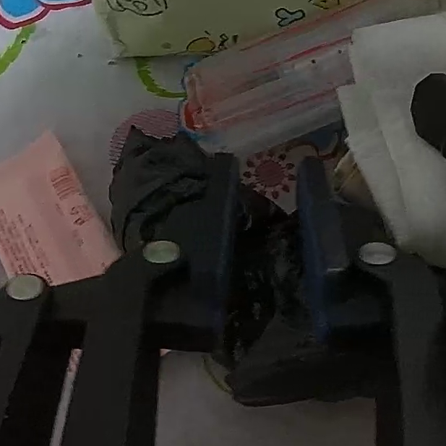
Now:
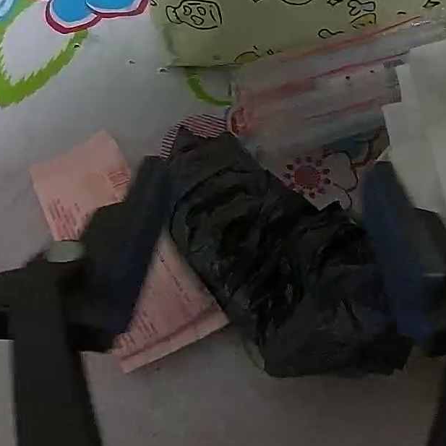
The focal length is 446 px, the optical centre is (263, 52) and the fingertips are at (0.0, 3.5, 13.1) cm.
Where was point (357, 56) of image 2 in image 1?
[321, 37]
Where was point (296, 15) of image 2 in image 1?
out of view
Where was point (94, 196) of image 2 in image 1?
[38, 205]
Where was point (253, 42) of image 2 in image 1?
[204, 27]
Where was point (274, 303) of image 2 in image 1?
[241, 322]
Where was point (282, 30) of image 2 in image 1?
[235, 12]
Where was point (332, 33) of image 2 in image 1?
[291, 13]
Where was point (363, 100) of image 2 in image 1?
[331, 87]
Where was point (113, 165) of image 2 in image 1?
[58, 170]
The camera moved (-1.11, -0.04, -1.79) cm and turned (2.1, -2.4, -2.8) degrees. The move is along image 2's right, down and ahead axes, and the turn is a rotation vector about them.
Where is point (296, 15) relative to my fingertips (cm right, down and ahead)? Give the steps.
In image 1: out of view, so can't triangulate
Depth ≈ 18.4 cm
Right of the camera = (x - centre x) · depth / focal length = (296 - 263) · 18.4 / 446 = 1.4 cm
Down from the camera = (y - centre y) · depth / focal length = (15 - 52) · 18.4 / 446 = -1.5 cm
From the fingertips = (right, down, depth) - fingertips = (1.4, -1.5, 18.4) - (0.0, 3.5, 13.1) = (1.4, -5.0, 5.3) cm
Is that point where the fingertips would close? no
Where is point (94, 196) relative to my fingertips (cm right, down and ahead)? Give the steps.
In image 1: (38, 205)
Lens distortion: too large to triangulate
Depth ≈ 14.9 cm
Right of the camera ≈ -6.2 cm
Down from the camera ≈ 5.3 cm
From the fingertips = (right, down, depth) - fingertips = (-6.2, 5.3, 14.9) - (0.0, 3.5, 13.1) = (-6.2, 1.8, 1.8) cm
Is that point where the fingertips would close? no
